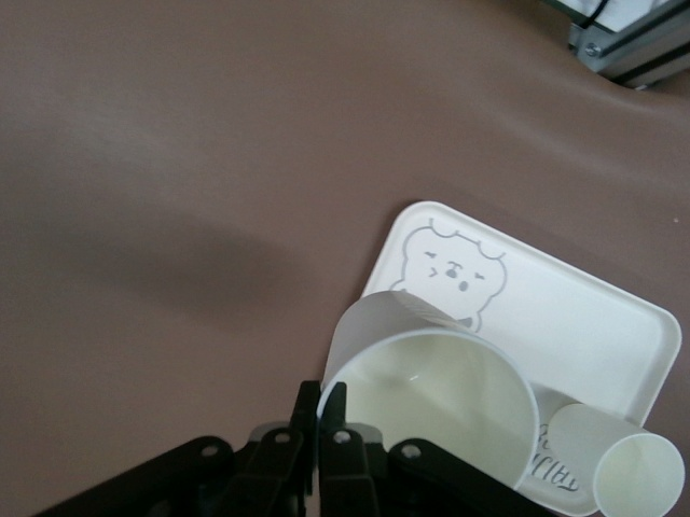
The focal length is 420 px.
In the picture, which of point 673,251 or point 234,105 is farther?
point 673,251

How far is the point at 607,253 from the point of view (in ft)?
1.307

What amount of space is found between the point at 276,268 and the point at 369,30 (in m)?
0.222

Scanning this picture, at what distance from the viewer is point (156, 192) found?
352mm

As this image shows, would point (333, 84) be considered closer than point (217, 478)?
No

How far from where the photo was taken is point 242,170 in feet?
1.174

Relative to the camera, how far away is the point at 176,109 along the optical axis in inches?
13.73

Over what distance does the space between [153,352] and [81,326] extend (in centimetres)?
6.4

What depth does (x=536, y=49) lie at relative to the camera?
0.376 m

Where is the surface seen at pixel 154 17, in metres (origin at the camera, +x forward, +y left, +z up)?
(0.342, 0.160, 0.203)

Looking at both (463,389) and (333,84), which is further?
(333,84)

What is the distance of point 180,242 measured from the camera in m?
0.357

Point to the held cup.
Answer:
[431,405]

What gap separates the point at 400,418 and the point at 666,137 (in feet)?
1.280

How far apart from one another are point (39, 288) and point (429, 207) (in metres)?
0.340

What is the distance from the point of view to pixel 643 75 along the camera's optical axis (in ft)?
1.200

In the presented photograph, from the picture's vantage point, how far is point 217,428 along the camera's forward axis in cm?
37.2

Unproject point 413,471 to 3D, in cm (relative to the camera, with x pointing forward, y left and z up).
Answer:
(10.2, -1.6, -5.1)
